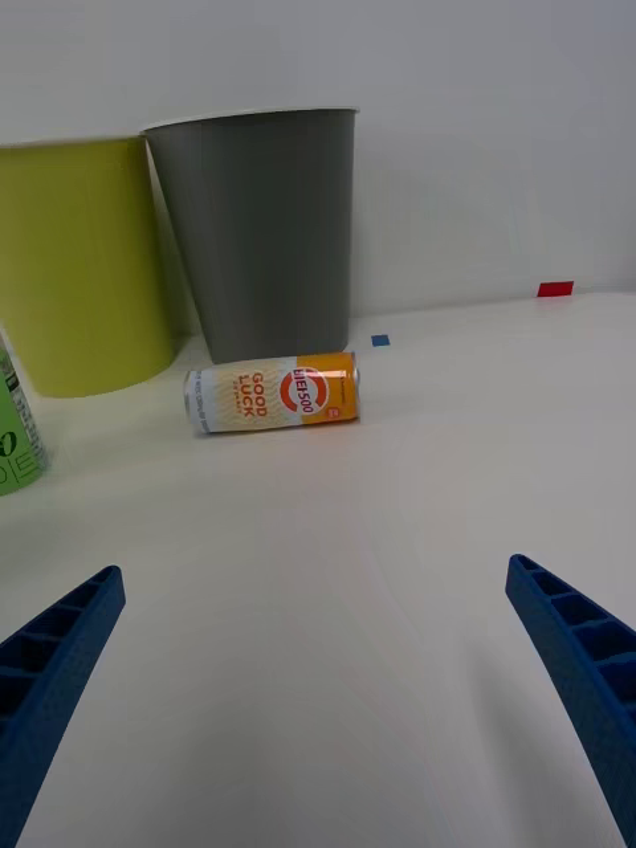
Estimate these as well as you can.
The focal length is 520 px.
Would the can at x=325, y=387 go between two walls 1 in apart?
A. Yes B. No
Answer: B
